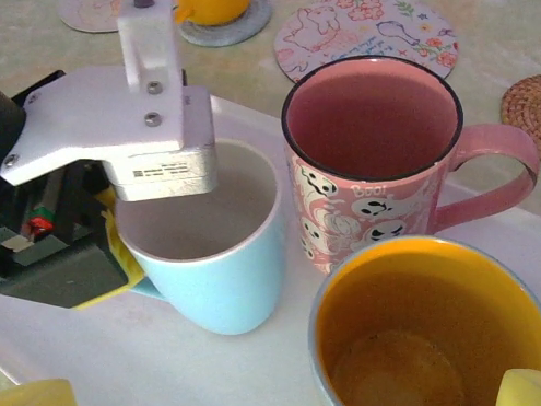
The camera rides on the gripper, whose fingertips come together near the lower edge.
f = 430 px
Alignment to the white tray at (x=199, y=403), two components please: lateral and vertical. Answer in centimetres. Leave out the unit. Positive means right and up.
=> -5.0, -13.2
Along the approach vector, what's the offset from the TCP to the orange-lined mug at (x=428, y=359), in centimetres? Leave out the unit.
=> 12.3
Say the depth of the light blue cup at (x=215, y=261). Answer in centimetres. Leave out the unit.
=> 18.6
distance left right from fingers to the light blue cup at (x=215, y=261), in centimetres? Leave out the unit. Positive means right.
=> -2.9
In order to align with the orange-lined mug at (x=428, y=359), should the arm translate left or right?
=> right
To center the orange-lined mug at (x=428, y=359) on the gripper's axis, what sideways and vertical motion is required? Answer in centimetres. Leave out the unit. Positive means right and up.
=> 8.6, -10.1
